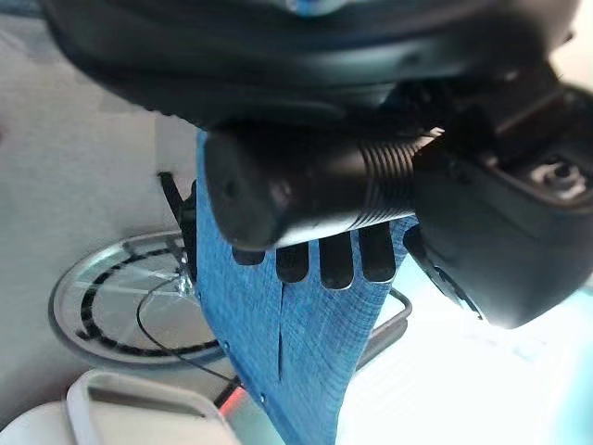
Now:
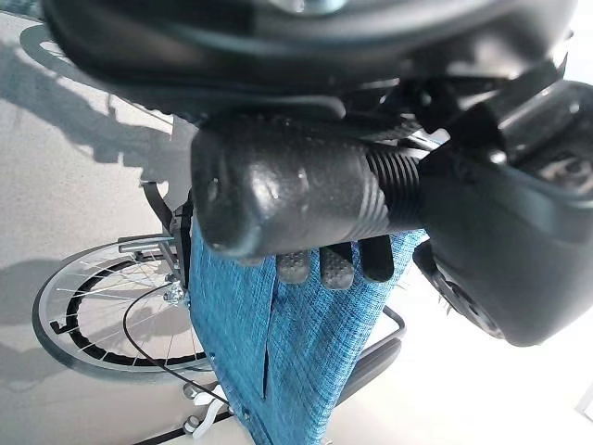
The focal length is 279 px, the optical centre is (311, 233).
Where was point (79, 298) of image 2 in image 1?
[94, 292]
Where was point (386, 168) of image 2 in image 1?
on the gripper
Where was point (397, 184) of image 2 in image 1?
on the gripper
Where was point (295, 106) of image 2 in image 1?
on the gripper
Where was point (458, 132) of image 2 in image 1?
on the gripper
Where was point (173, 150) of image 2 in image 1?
[182, 146]
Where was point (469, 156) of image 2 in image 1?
on the gripper
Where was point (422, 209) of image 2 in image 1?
on the gripper
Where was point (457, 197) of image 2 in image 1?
on the gripper
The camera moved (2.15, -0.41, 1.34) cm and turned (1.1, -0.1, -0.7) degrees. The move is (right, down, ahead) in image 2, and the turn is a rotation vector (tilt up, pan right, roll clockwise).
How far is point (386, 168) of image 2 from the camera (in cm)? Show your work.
Same point in image 1: it moves with the camera, so can't triangulate
Depth ≈ 7.3 cm
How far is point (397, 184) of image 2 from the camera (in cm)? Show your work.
Same point in image 1: it moves with the camera, so can't triangulate
Depth ≈ 7.4 cm
